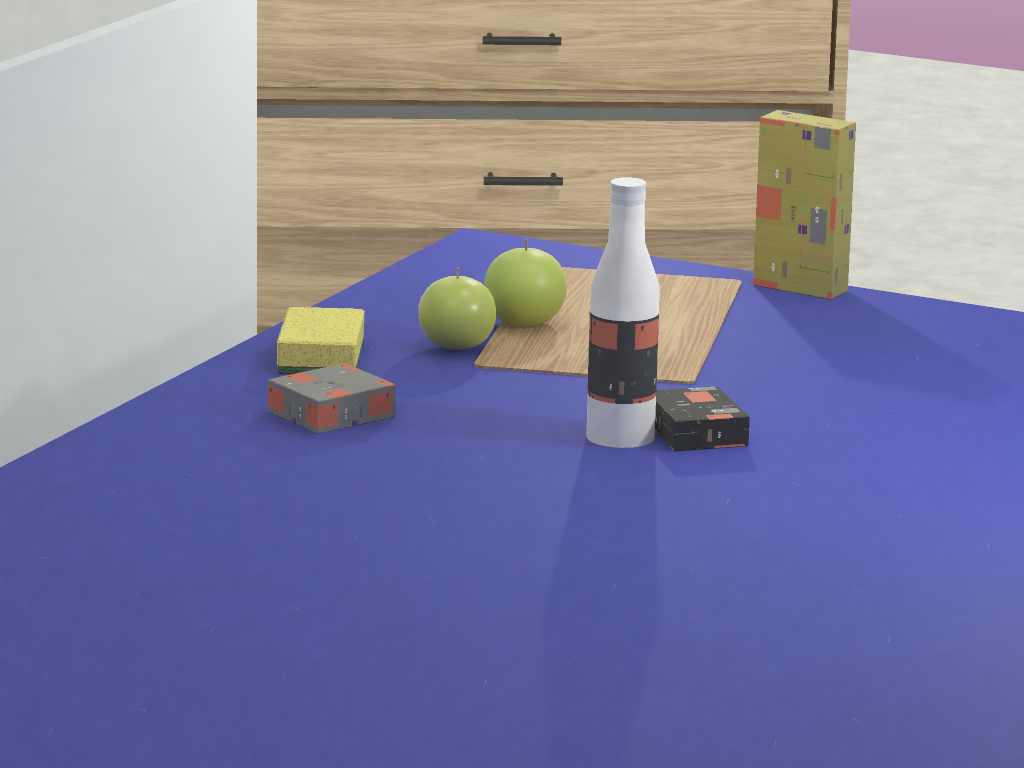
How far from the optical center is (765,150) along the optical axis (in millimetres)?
3790

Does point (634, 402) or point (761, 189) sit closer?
point (634, 402)

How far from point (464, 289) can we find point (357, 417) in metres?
0.236

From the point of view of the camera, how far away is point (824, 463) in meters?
3.319

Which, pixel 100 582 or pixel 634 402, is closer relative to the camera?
pixel 100 582

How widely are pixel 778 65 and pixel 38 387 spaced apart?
5.230 feet

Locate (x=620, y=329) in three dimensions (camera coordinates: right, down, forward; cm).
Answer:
(9.3, -4.7, 331.5)

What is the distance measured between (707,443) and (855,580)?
1.091 ft

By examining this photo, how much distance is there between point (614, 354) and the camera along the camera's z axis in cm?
332.3

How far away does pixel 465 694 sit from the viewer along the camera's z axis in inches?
110.46

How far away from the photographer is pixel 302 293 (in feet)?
16.904

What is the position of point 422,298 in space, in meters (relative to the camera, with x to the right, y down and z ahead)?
(-0.083, -0.080, 3.589)

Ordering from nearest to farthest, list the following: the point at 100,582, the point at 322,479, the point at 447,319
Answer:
the point at 100,582, the point at 322,479, the point at 447,319

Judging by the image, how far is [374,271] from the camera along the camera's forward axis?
5148mm

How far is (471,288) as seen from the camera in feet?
11.730

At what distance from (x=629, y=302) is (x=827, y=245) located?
1.711 feet

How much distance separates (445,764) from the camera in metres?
2.683
